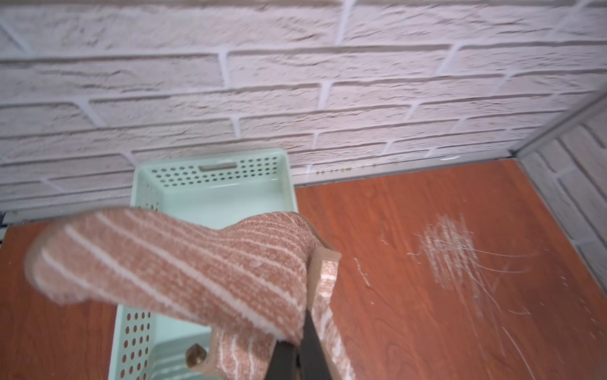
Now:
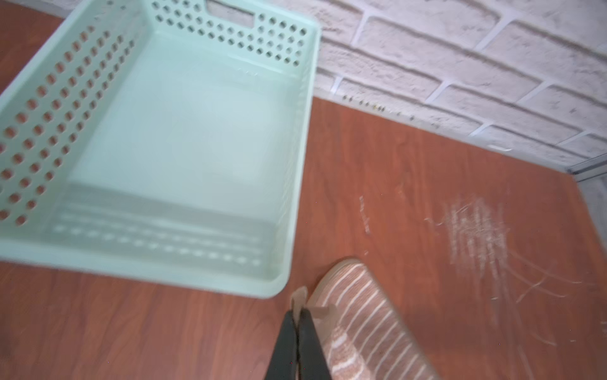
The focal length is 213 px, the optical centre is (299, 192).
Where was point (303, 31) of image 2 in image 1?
[274, 158]
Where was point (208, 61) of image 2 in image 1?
[210, 198]
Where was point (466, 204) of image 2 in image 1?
[435, 226]
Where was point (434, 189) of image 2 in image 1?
[408, 225]
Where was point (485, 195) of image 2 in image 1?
[448, 212]
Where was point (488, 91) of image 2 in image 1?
[423, 134]
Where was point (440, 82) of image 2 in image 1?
[386, 142]
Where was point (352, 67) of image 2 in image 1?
[317, 157]
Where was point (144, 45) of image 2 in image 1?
[161, 209]
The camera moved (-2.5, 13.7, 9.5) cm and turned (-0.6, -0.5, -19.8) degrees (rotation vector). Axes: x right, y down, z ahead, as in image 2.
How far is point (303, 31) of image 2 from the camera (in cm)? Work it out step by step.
In image 1: (274, 158)
Lens distortion: small, but non-square pixels can throw off triangulation
Depth ≈ 30.3 cm
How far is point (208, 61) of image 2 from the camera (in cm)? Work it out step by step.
In image 1: (210, 198)
Lens distortion: small, but non-square pixels can throw off triangulation
Depth ≈ 33.2 cm
